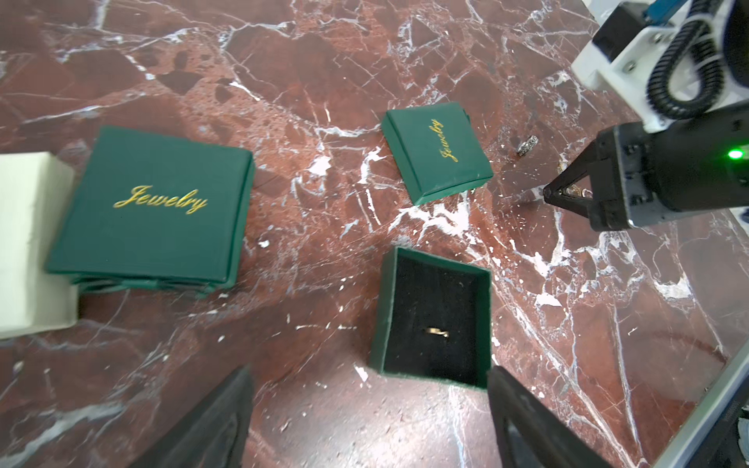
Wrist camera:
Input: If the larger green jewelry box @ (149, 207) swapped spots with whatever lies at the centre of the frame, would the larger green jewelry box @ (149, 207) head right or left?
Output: right
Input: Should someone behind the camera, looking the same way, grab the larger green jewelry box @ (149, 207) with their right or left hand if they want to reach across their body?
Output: right
